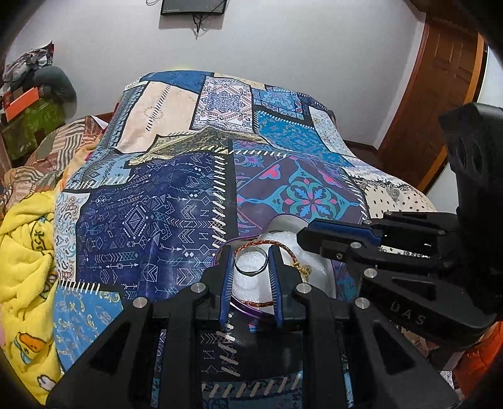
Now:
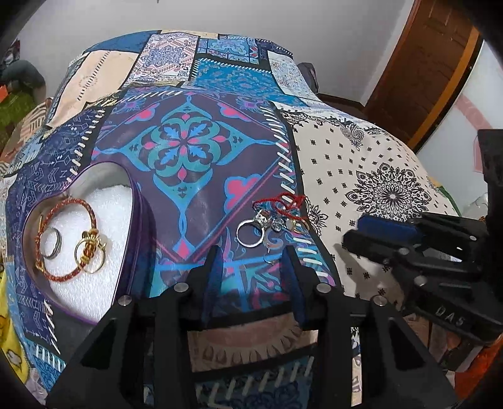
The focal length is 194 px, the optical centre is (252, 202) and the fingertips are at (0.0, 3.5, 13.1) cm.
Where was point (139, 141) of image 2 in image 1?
[279, 196]
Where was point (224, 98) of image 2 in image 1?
[318, 166]
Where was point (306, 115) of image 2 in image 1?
[366, 180]
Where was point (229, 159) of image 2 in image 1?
[340, 216]
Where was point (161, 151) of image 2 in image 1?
[298, 207]
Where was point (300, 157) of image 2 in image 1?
[370, 213]
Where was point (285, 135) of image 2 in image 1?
[362, 198]
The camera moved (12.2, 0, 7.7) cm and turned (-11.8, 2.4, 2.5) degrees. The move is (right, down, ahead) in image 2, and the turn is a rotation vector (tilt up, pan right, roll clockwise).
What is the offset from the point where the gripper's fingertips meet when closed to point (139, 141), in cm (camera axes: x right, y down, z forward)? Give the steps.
Same point in image 1: (279, 196)
Lens distortion: too large to triangulate
Depth ≈ 14.6 cm
Right of the camera ≈ -10.1 cm
Down from the camera ≈ -5.5 cm
From the fingertips = (right, down, depth) - fingertips = (-10.1, -5.5, 14.6) - (0.0, 3.5, 13.1) = (-10.1, -9.0, 1.5) cm
Between the fingers? no
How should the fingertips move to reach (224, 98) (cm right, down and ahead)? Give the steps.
Same point in image 1: (318, 166)
Lens distortion: too large to triangulate
Depth ≈ 20.0 cm
Right of the camera ≈ -3.2 cm
Down from the camera ≈ -12.0 cm
From the fingertips = (right, down, depth) - fingertips = (-3.2, -12.0, 20.0) - (0.0, 3.5, 13.1) = (-3.2, -15.5, 6.9) cm
Between the fingers? no
